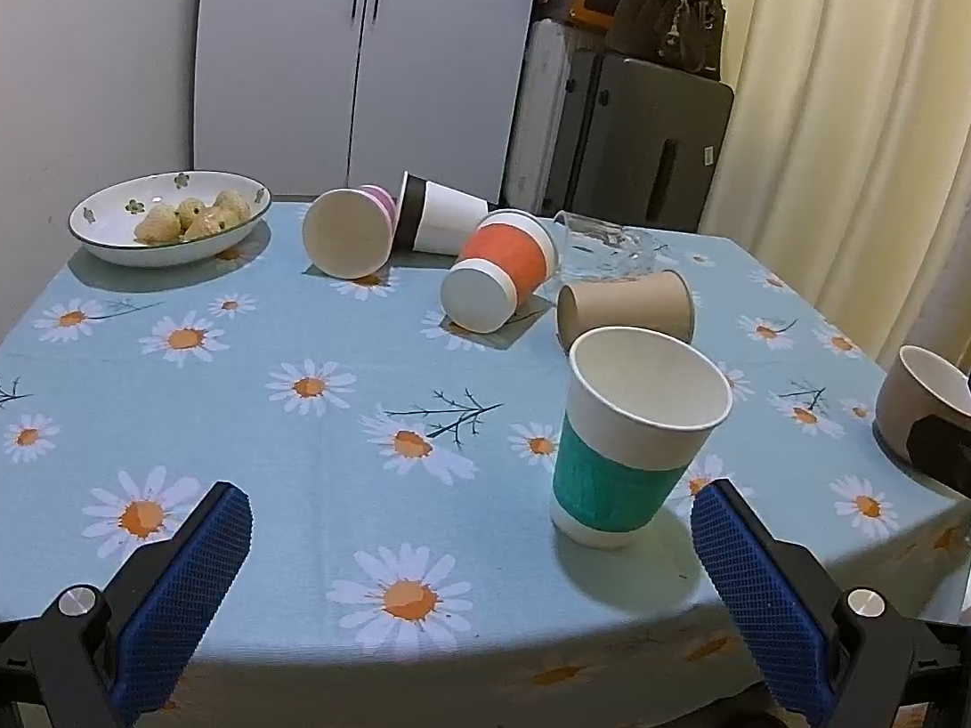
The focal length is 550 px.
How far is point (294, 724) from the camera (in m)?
0.209
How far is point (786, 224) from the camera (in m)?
1.120
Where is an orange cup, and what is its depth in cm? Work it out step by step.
Position in the image: (498, 282)
Edge pixels: (466, 243), (526, 301)
Apparent span = sqrt((526 - 466)^2 + (301 - 243)^2) = 83 px
True span ≈ 6.1 cm
Depth = focal length * true span / apparent span = 550 * 6.1 / 83 = 40.4 cm
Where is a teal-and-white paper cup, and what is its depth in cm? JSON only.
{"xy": [628, 441], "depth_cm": 20.7}
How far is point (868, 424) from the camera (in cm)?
37.5
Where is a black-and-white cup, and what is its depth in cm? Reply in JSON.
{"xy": [440, 213], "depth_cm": 47.2}
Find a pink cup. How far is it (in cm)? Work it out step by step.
Position in the image: (347, 231)
Edge pixels: (342, 279), (355, 188)
Apparent span = sqrt((355 - 342)^2 + (279 - 188)^2) = 92 px
True span ≈ 7.6 cm
Depth = focal length * true span / apparent span = 550 * 7.6 / 92 = 45.4 cm
